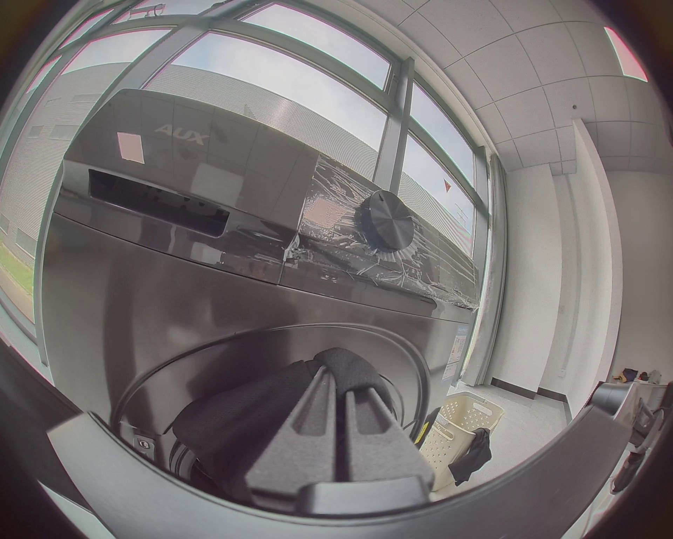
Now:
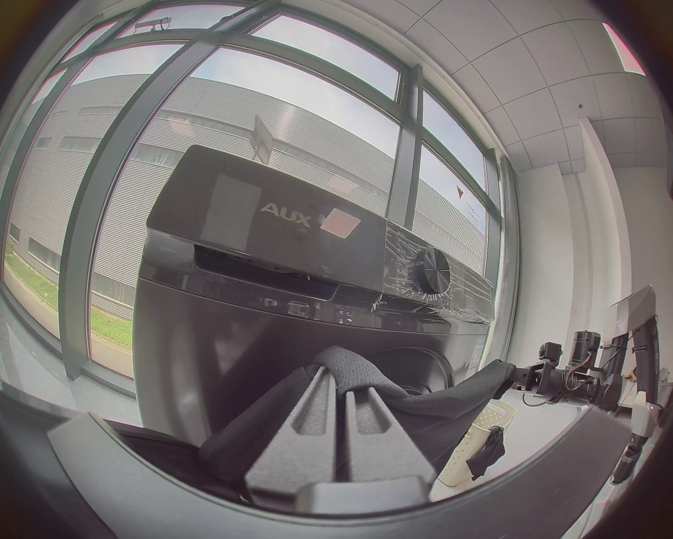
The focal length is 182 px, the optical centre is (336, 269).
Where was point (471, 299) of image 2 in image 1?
[448, 273]
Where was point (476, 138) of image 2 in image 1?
[467, 135]
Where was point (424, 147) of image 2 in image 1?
[411, 138]
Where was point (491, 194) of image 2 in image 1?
[480, 191]
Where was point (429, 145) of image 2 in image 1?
[417, 137]
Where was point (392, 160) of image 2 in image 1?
[375, 152]
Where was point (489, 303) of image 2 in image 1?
[472, 286]
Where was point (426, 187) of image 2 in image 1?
[411, 182]
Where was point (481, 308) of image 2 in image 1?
[462, 288]
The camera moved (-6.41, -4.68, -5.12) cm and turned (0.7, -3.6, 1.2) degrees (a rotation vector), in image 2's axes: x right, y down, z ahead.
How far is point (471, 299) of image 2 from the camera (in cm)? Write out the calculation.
Match in image 1: (448, 273)
Lens distortion: too large to triangulate
Depth by eye ≈ 27.5 cm
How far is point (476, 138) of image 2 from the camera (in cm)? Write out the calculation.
Match in image 1: (467, 135)
Lens distortion: too large to triangulate
Depth by eye ≈ 161.4 cm
